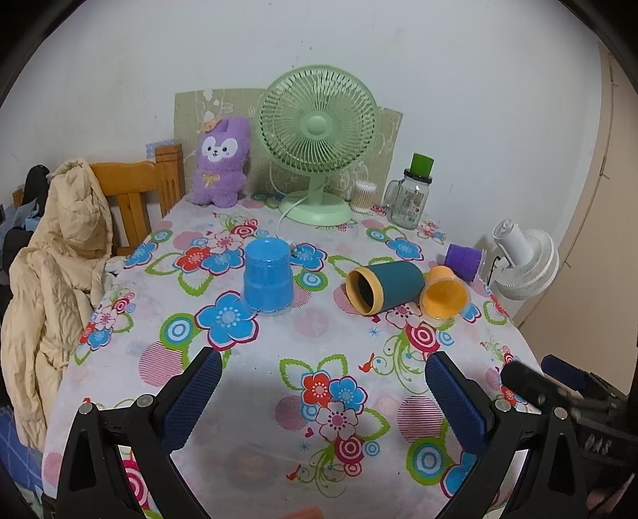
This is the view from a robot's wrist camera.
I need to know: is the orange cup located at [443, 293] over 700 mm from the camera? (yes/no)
No
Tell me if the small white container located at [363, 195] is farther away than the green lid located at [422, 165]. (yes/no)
Yes
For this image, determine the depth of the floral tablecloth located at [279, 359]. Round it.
It's 26 cm away.
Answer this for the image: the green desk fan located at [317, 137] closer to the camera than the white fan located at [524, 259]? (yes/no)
Yes
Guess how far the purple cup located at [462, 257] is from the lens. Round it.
Its depth is about 42 cm.
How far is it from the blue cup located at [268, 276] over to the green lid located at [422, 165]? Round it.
That's roughly 45 cm.
